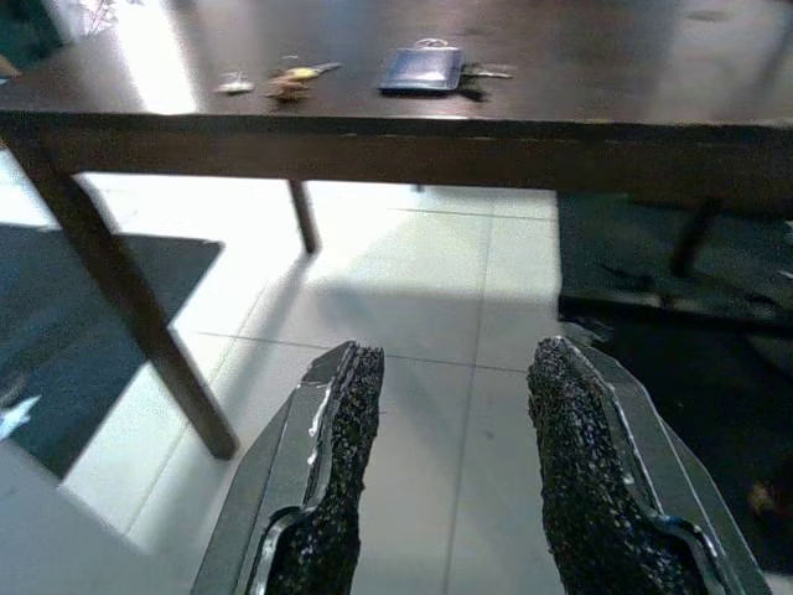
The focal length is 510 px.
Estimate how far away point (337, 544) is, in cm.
7.2
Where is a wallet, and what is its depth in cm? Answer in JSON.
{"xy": [421, 70], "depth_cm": 49.5}
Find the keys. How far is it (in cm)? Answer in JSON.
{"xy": [291, 81], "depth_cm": 50.9}
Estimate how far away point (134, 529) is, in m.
0.901
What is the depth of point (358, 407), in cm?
9.3
